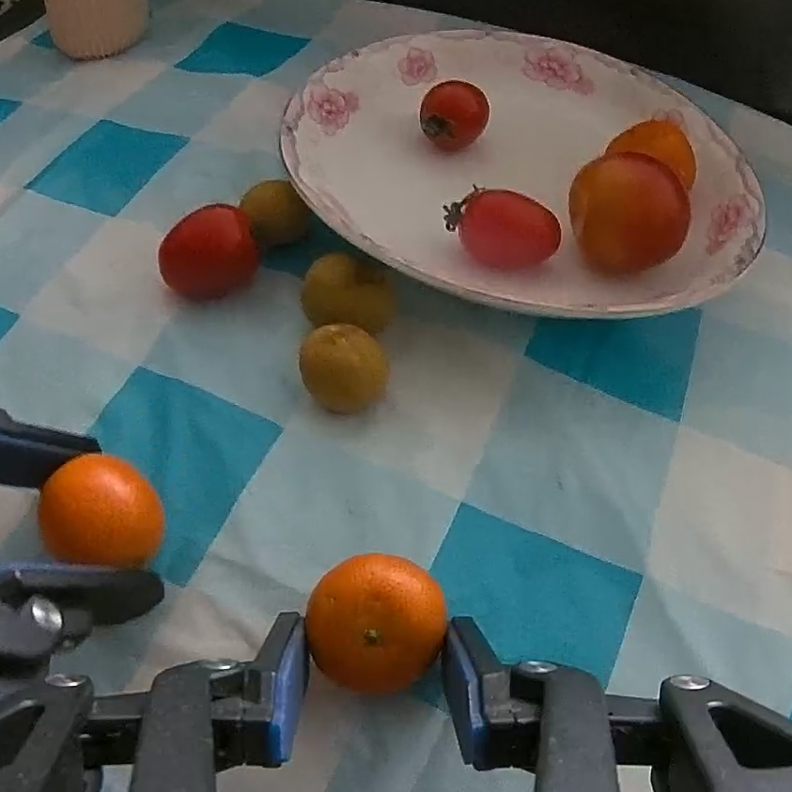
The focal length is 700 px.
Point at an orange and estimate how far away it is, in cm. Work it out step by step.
Position in the image: (375, 616)
Edge pixels: (305, 624), (446, 624)
Apparent size = 446 − 305 = 141 px
Physical size ≈ 2.8 cm
Distance = focal length × physical size ÷ apparent size = 700 × 2.8 ÷ 141 = 13.9 cm
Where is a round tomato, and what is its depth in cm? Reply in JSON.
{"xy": [505, 231], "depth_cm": 21.4}
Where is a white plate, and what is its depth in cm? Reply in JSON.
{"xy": [359, 159], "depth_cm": 25.2}
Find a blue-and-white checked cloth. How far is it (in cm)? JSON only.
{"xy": [777, 489], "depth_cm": 19.6}
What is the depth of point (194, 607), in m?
0.18
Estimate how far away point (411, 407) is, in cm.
20.9
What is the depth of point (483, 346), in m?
0.22
